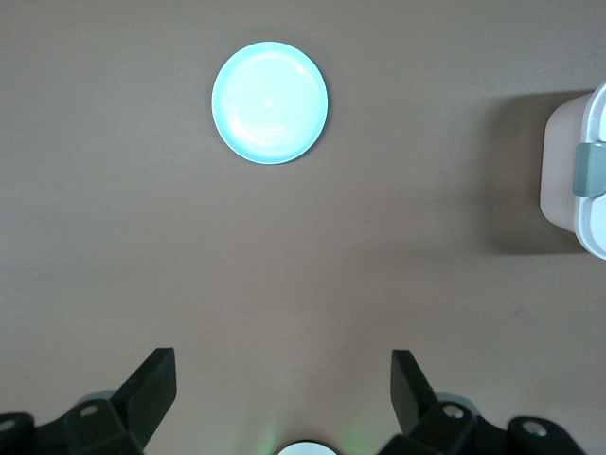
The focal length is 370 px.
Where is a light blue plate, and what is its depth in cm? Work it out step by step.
Pixel: (270, 97)
Endpoints: (269, 42), (269, 163)
Apparent size = 163 − 42 = 121 px
Real size ≈ 18.6 cm
Depth = focal length × real size ÷ apparent size = 370 × 18.6 ÷ 121 = 56.9 cm
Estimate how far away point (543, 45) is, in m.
0.551
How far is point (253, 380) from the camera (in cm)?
70.0
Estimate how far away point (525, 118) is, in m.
0.574
